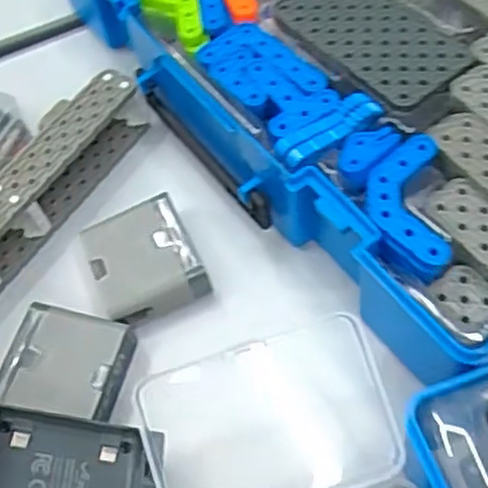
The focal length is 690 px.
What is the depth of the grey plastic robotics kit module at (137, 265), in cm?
34.8
